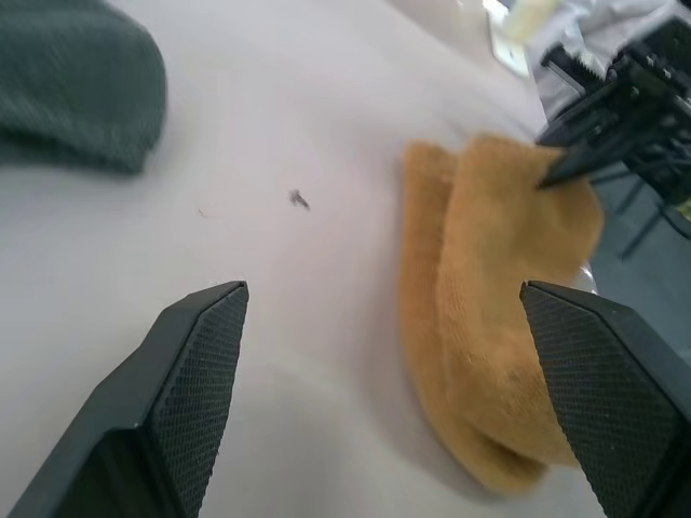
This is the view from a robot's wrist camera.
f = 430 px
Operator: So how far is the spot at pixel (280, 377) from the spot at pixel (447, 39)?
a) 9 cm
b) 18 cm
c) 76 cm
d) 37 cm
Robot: d) 37 cm
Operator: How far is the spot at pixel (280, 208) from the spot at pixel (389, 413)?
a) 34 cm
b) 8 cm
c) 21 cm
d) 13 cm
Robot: b) 8 cm
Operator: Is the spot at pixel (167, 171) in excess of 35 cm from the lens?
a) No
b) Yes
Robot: a) No
